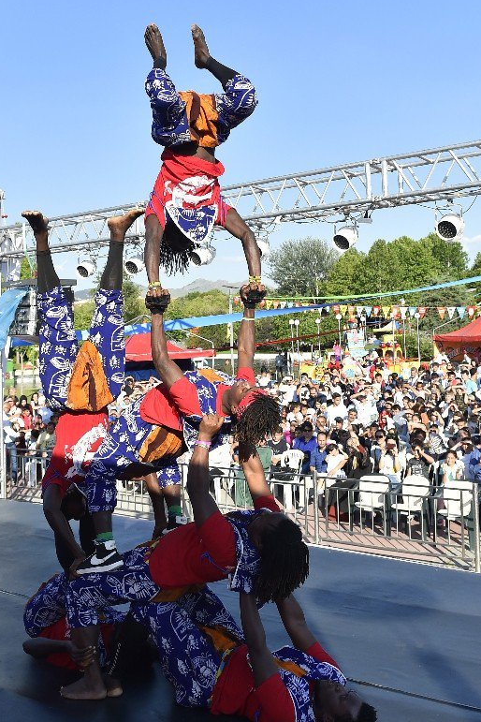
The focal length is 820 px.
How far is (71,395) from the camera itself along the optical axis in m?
4.23

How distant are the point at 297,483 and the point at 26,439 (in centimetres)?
488

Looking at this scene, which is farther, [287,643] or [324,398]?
[324,398]

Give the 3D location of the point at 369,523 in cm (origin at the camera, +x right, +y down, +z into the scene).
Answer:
(114, 143, 730)

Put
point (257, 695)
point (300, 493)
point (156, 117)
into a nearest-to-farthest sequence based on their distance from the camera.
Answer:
point (257, 695)
point (156, 117)
point (300, 493)

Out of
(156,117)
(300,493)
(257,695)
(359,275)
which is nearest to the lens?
(257,695)

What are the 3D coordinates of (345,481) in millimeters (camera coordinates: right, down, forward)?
(984, 1126, 7675)

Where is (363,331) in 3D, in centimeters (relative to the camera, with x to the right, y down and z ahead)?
(340, -83, 2255)

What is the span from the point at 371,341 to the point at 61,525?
22.1 m

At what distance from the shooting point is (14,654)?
12.2ft

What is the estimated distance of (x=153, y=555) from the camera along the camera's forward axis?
10.3 ft

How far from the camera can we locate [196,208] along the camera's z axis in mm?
3757

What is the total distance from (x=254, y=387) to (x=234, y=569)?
2.64 feet

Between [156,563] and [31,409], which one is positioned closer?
[156,563]

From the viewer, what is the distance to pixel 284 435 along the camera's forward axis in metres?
9.63

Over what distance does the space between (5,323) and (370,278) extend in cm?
3635

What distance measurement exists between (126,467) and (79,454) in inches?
9.7

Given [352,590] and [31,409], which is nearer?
[352,590]

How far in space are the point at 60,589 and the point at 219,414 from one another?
105cm

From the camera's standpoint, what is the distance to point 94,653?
10.7 ft

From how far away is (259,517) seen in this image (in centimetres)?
293

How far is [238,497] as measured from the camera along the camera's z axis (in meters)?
8.18

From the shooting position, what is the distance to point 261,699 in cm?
277
